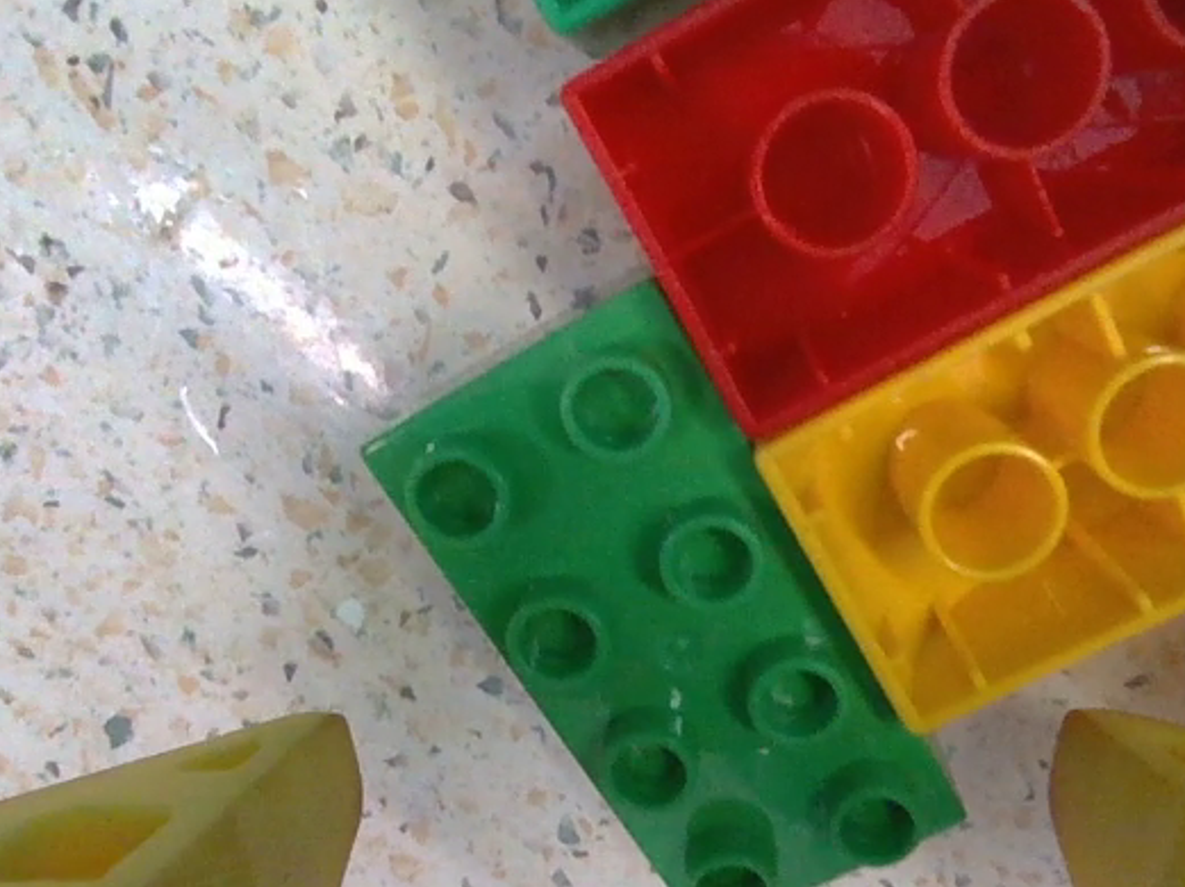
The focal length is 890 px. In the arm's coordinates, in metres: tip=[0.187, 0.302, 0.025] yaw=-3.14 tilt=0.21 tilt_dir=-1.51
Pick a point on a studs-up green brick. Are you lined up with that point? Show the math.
Studs-up green brick: at (665, 724)
Where the gripper would land: (703, 758)
Error right in the picture ~ -0.004 m
Error up in the picture ~ 0.008 m
Picture right, in the arm's axes = (cos(yaw), sin(yaw)) = (cos(-3.14), sin(-3.14)) = (-1.000, -0.002)
Picture up, in the arm's axes = (-sin(yaw), cos(yaw)) = (0.002, -1.000)
Move = error right * picture right + error up * picture up = -0.004 * (-1.000, -0.002) + 0.008 * (0.002, -1.000) = (0.004, -0.008) m
Goal = tip + move = (0.187, 0.302) + (0.004, -0.008) = (0.191, 0.294) m
Length of the move = sqrt(0.004**2 + (-0.008)**2) = 0.009 m
Lined up (within 0.02 m)? 0.009 < 0.02, so yes
